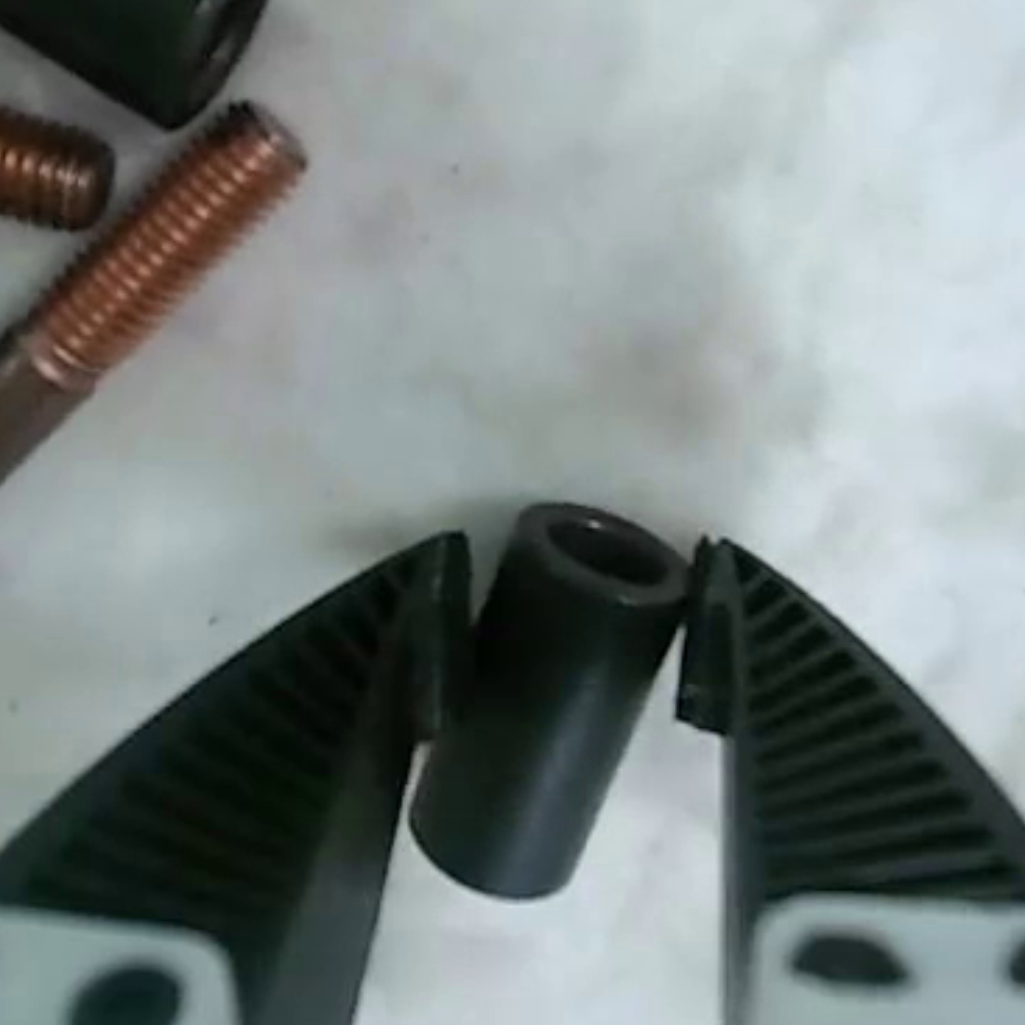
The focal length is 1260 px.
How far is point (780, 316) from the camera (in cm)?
13.1
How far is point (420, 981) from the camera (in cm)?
15.3
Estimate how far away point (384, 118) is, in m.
0.12
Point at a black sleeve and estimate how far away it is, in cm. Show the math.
Position in the image: (546, 721)
Endpoints: (472, 889), (619, 521)
Apparent size = sqrt((619 - 472)^2 + (889 - 521)^2) = 396 px
Actual size ≈ 4.0 cm
Distance = focal length * actual size / apparent size = 1260 * 4.0 / 396 = 12.7 cm
